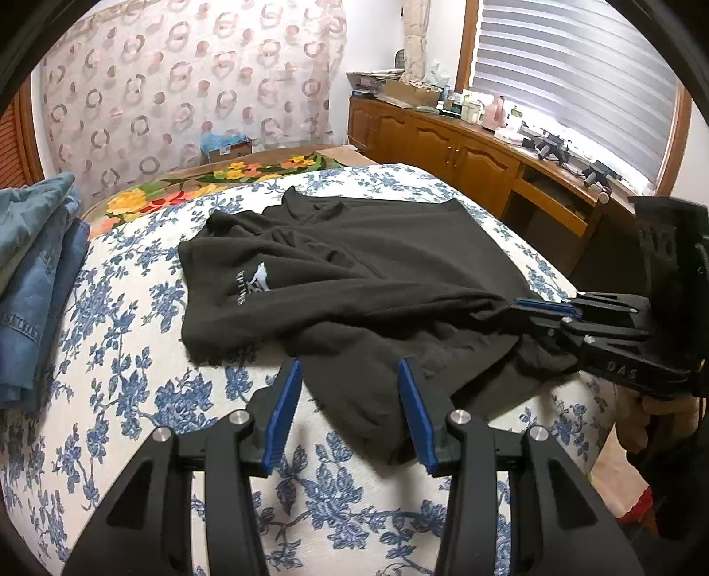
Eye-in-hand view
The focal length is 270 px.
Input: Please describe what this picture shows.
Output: A dark garment lies crumpled on a bed with a blue and white floral cover, with black gripper jaws in the foreground, a hand holding another black gripper at the right, and a cabinet beneath a window behind.
Input: Which is the closer of the two, the spot at pixel (x=355, y=275) or the surface at (x=506, y=119)?
Output: the spot at pixel (x=355, y=275)
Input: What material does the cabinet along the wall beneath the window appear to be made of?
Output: Wood
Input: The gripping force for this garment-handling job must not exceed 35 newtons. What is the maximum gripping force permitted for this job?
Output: The maximum permitted gripping force is 35 newtons.
